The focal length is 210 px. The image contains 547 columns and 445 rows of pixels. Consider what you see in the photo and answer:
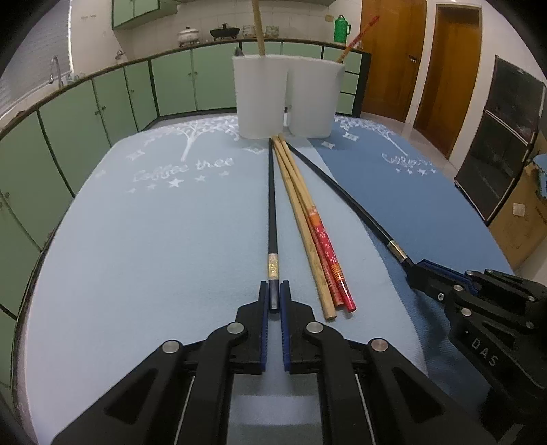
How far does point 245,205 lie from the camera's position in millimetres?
184

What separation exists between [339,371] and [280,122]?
0.291 meters

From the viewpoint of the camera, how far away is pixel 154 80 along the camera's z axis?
1.439 m

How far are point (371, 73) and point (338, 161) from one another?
2.599 m

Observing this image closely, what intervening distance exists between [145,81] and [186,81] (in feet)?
1.423

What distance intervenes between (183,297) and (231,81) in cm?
206.6

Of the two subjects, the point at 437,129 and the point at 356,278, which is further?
the point at 437,129

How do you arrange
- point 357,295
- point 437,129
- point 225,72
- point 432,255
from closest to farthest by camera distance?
1. point 357,295
2. point 432,255
3. point 225,72
4. point 437,129

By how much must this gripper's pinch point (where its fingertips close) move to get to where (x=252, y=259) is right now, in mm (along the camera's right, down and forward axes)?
(-15, -15, 18)

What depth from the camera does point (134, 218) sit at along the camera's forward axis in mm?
171

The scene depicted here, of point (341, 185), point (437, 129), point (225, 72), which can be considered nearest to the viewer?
point (341, 185)

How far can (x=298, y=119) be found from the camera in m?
0.265

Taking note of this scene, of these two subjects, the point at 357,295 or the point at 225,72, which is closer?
the point at 357,295

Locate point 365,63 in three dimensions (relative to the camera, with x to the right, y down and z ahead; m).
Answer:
(0.849, -1.552, 1.323)

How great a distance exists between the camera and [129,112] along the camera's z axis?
126.0 cm

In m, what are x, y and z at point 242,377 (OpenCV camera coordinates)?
(-0.018, 0.082, 0.096)

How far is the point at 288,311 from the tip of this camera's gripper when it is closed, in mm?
41

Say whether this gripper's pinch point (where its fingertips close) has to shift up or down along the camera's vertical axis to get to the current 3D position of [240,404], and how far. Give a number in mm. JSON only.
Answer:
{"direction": "down", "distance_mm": 60}

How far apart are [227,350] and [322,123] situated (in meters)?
0.298

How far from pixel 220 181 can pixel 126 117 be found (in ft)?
5.929

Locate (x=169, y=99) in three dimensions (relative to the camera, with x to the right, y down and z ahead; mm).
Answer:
(-1067, -1359, 1636)

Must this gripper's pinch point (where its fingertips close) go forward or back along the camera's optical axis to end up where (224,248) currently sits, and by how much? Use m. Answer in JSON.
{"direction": "forward", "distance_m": 0.024}

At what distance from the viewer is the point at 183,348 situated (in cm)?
6.2

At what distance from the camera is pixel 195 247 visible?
15.4cm

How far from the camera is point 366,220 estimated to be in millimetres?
176

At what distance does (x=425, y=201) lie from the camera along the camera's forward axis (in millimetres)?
204

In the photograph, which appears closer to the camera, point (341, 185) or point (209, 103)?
point (341, 185)
